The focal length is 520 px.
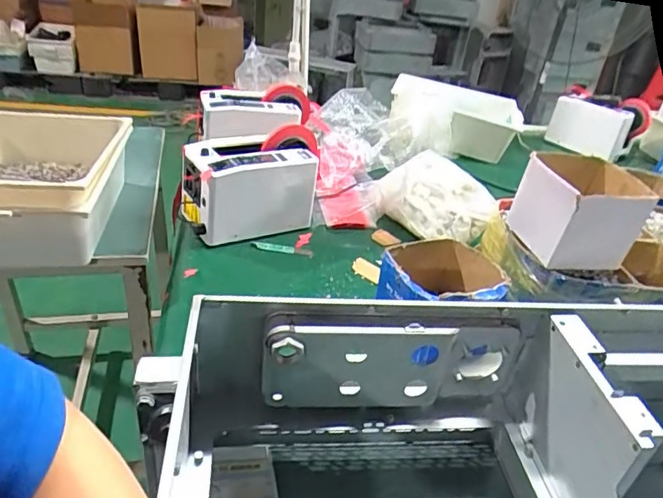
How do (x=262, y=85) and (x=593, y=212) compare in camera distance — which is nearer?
(x=593, y=212)

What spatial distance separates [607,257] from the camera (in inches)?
29.26

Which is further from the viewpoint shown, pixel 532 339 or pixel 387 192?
pixel 387 192

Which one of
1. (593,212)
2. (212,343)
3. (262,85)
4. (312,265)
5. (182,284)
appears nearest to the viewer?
(212,343)

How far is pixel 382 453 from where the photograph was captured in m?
0.606

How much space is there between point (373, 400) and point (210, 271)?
1.327ft

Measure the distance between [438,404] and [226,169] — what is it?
1.636 feet

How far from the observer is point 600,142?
1.518 m

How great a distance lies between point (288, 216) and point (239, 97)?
0.326 meters

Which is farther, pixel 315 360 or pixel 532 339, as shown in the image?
pixel 532 339

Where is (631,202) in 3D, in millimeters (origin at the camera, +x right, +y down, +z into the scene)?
(403, -63, 701)

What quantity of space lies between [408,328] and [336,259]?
45.9 centimetres

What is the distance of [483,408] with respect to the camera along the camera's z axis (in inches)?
23.00

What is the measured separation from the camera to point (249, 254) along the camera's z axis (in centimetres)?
89.2

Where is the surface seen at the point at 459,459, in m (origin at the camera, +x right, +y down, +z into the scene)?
(0.150, 0.246, 0.613)

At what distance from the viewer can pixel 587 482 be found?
0.480 metres

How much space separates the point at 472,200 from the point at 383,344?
1.859 ft

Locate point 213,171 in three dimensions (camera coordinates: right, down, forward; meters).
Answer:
(-0.190, -0.124, 0.839)

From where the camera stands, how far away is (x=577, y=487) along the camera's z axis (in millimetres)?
486

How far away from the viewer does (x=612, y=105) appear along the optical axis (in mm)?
1504

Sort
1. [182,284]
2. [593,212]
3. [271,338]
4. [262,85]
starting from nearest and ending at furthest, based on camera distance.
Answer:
[271,338] < [593,212] < [182,284] < [262,85]

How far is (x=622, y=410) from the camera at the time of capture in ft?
1.415

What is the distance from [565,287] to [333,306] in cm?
40.5
